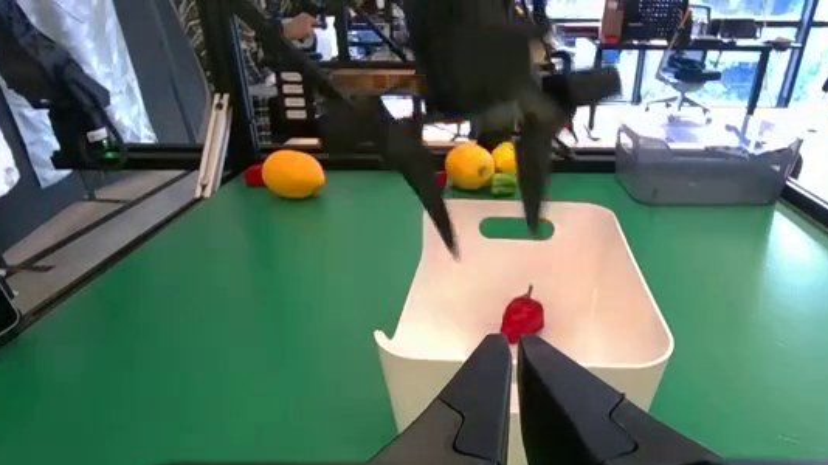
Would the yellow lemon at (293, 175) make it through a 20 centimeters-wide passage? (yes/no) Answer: yes
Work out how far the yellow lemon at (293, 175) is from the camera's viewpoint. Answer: 58.9 centimeters
